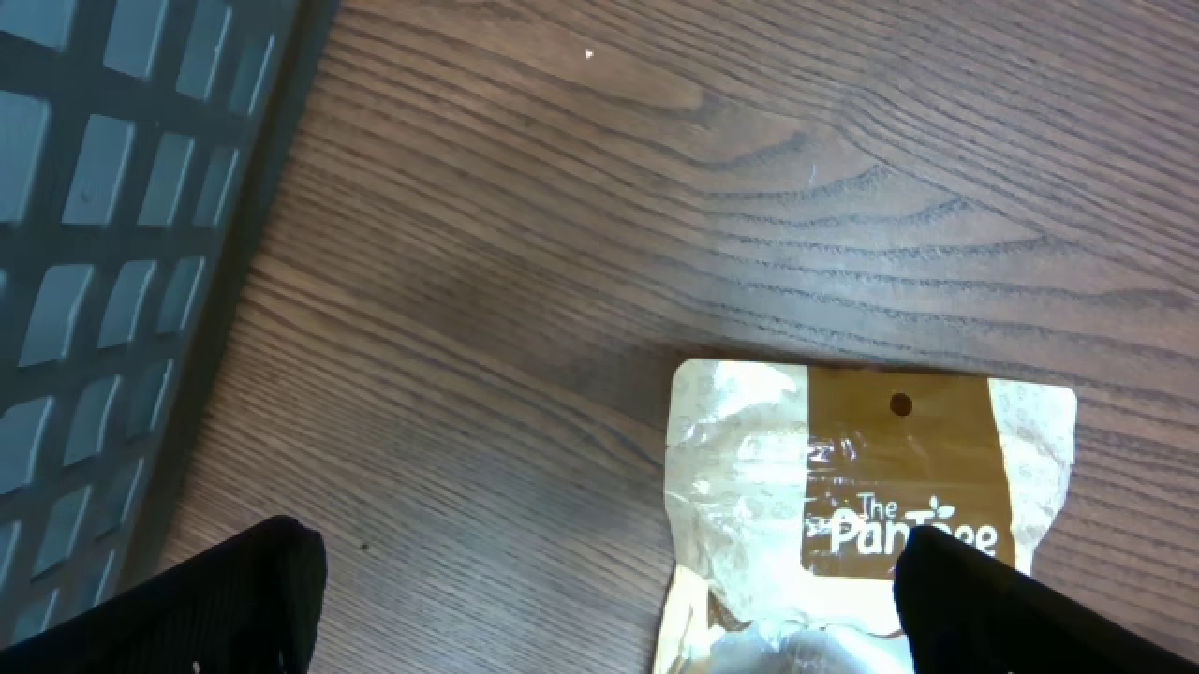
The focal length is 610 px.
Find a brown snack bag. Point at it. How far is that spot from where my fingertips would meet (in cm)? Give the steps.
Where the fingertips would meet: pixel (594, 554), depth: about 9.5 cm
Brown snack bag: pixel (827, 457), depth: about 18.8 cm
Ahead = object depth - fingertip depth = 18.8 - 9.5 = 9.3 cm
Right of the fingertips: about 7.1 cm
Down from the fingertips: about 0.3 cm
Total distance = sqrt(ahead^2 + right^2 + down^2) = sqrt(9.3^2 + 7.1^2 + 0.3^2) = 11.7 cm
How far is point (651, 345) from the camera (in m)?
0.23
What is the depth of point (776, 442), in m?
0.19
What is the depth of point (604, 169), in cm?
22.8
